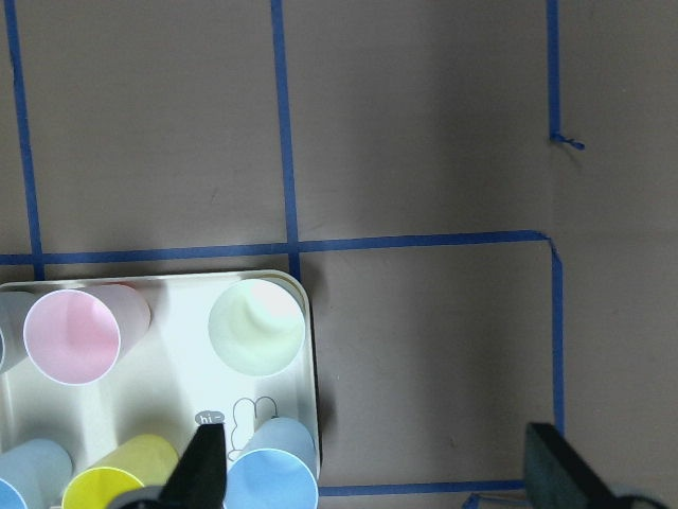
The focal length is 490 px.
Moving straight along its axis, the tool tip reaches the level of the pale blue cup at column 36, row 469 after 0.25 meters.
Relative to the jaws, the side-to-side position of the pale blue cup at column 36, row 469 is 0.28 meters left.
